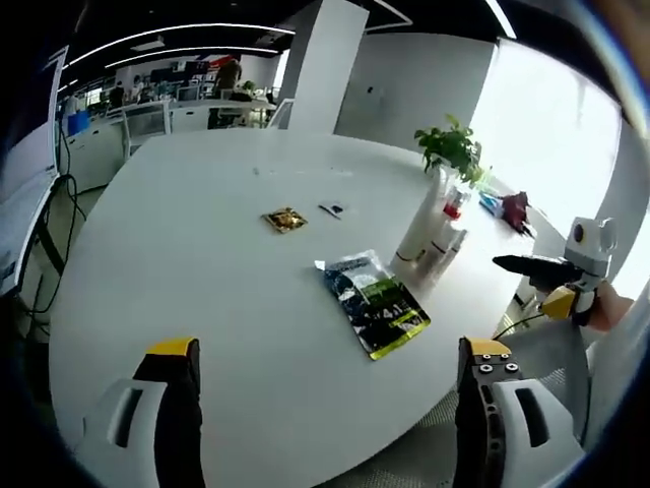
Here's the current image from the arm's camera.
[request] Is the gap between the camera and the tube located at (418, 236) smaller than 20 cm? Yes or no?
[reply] no
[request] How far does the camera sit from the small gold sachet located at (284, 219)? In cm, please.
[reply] 38.2 cm
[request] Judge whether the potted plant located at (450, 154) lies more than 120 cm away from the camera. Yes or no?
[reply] no
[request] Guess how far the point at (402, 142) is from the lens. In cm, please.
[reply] 263.0 cm
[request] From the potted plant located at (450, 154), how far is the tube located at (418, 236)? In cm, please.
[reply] 78.6 cm
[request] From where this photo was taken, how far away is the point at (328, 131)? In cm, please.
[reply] 285.8 cm
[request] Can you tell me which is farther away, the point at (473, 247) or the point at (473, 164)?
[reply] the point at (473, 164)
